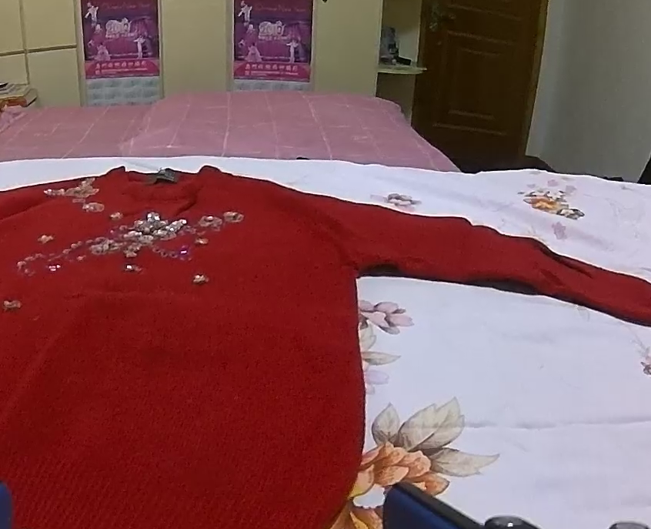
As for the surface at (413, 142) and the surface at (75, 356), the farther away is the surface at (413, 142).
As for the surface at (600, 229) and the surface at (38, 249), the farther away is the surface at (600, 229).
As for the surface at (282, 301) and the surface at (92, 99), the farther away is the surface at (92, 99).
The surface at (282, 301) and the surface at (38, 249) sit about 0.265 meters from each other.
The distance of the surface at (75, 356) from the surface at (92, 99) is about 2.745 meters.
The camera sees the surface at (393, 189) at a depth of 0.776 meters.
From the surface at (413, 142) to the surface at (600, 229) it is 1.163 meters.
